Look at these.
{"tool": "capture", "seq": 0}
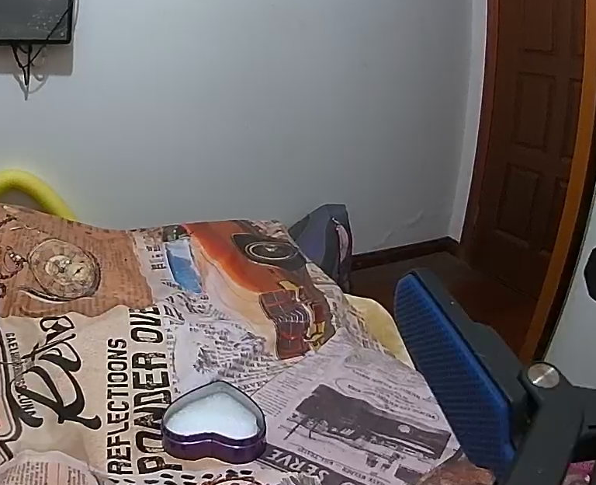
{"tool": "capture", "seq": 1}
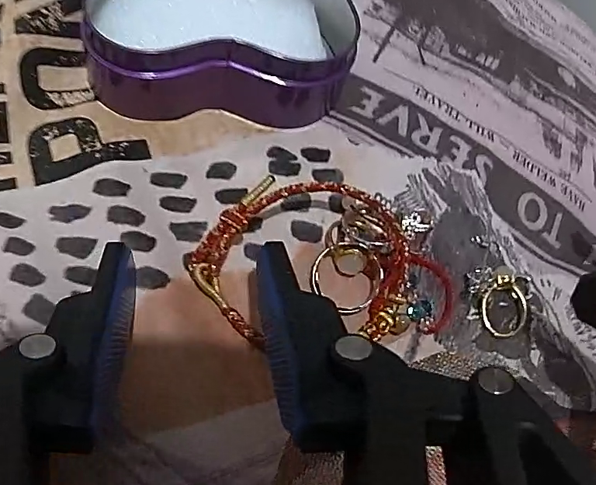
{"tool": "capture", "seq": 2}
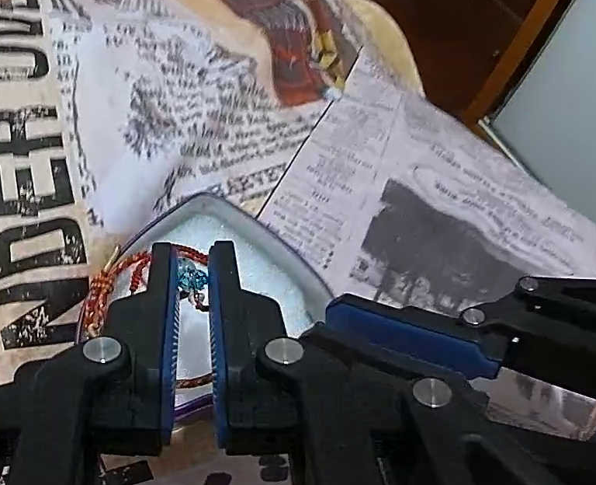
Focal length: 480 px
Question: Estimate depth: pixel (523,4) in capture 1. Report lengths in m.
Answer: approx. 0.26 m

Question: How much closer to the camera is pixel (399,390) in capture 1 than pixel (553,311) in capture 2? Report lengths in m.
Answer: 0.07 m

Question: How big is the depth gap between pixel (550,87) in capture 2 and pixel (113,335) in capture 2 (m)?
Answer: approx. 1.00 m

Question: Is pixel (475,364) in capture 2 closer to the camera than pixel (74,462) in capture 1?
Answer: nope

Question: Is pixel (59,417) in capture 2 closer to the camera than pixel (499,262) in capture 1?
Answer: yep

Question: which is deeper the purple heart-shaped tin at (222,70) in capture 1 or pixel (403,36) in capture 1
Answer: pixel (403,36) in capture 1

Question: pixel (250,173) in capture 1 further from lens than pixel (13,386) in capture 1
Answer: yep

